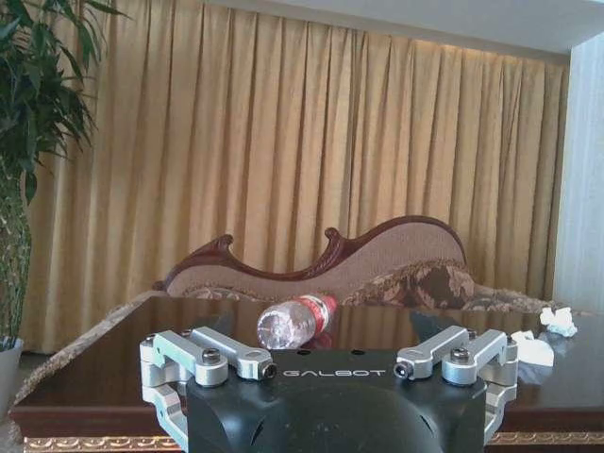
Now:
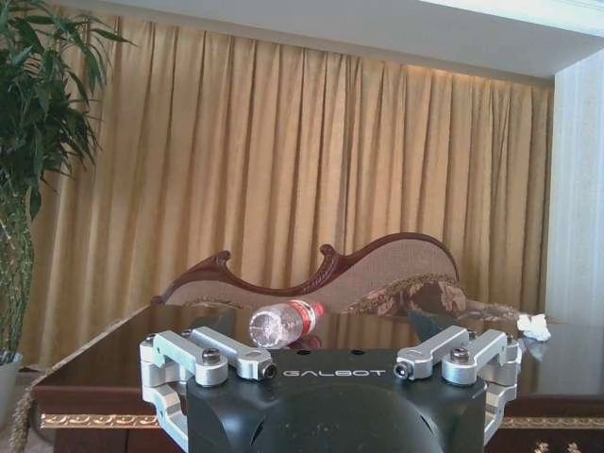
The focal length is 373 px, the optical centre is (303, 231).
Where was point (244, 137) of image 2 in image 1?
[246, 116]
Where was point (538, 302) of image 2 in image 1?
[544, 286]
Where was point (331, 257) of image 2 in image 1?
[336, 240]
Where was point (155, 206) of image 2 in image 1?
[155, 188]
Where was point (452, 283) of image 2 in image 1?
[460, 268]
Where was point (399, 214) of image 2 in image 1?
[405, 197]
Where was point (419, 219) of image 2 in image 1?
[425, 201]
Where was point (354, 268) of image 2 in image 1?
[359, 252]
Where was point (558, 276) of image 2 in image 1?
[567, 261]
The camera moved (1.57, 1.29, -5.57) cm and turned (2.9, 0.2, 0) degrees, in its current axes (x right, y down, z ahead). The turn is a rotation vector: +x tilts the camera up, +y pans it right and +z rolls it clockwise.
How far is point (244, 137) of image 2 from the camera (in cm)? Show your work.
In image 1: (246, 116)
Lens distortion: small
With the camera's turn undone = (246, 116) rotated by (-2.9, -0.2, 0) degrees = (245, 136)
Shift in x = 245 - 244 = 1 px, too small to triangulate
Depth by eye ≈ 253.4 cm
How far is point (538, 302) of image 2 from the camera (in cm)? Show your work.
In image 1: (544, 286)
Lens distortion: small
With the camera's turn undone = (544, 286) rotated by (-2.9, -0.2, 0) degrees = (544, 305)
Shift in x = 544 - 538 = 6 px, too small to triangulate
Depth by eye ≈ 286.9 cm
